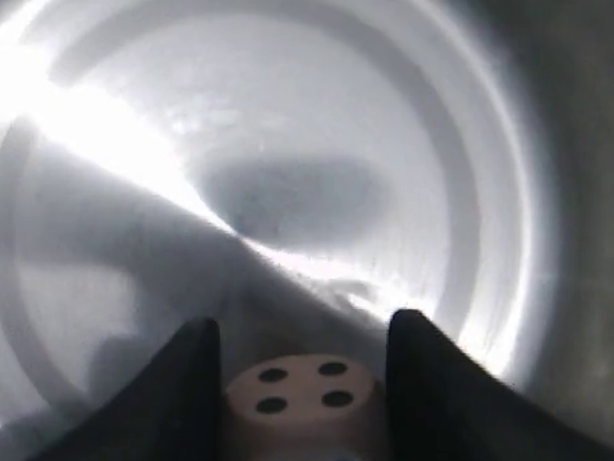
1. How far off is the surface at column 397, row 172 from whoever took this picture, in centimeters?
Its depth is about 15.9 cm.
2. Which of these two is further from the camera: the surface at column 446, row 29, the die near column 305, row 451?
I think the surface at column 446, row 29.
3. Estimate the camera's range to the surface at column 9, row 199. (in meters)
Looks like 0.149 m.
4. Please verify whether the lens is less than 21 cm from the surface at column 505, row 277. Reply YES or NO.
YES
